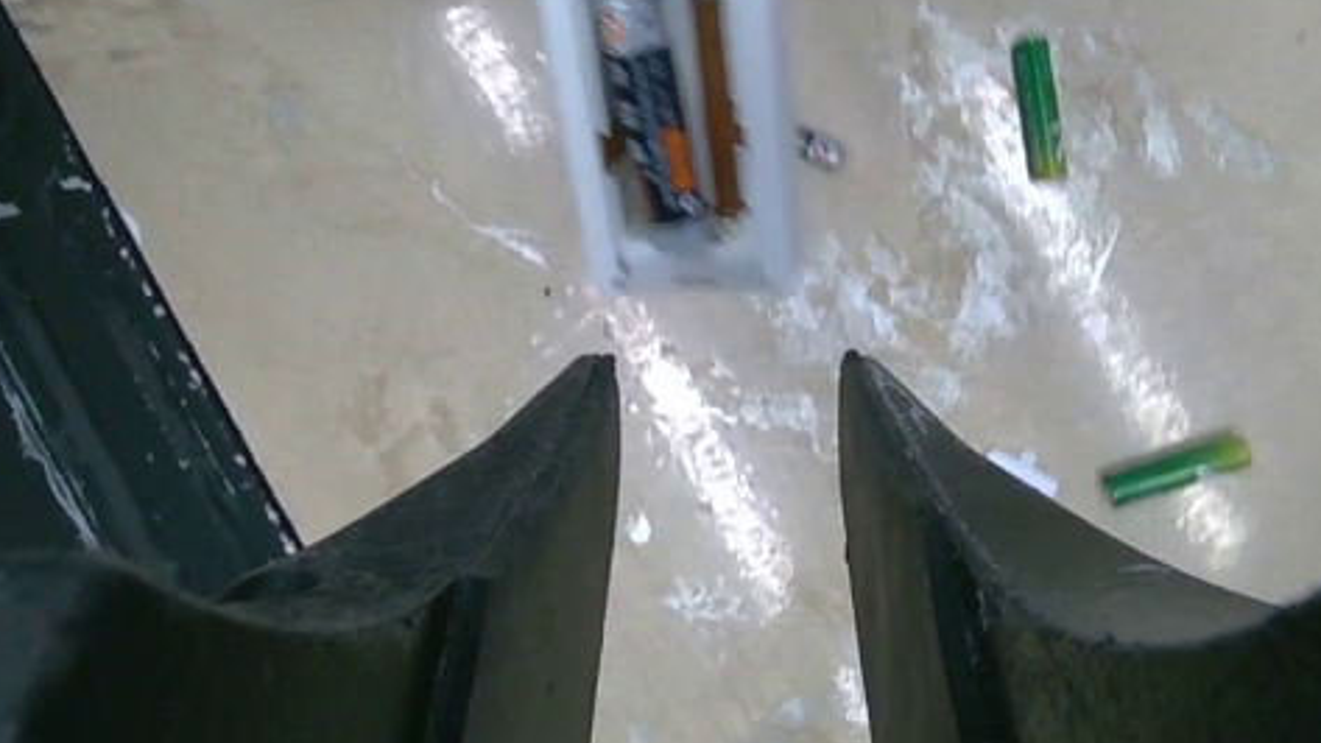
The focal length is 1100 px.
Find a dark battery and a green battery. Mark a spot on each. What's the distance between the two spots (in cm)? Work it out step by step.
Dark battery: at (643, 90), depth ≈ 17.0 cm
Green battery: at (1213, 453), depth ≈ 33.0 cm
Gap across the image ≈ 18.0 cm
Depth gap = 33.0 − 17.0 = 16.0 cm
Distance = √(gap across the image² + depth gap²) = √(18.0² + 16.0²) = 24.1 cm
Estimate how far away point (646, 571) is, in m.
0.359
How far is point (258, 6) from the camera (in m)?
0.363
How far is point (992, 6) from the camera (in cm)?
33.5
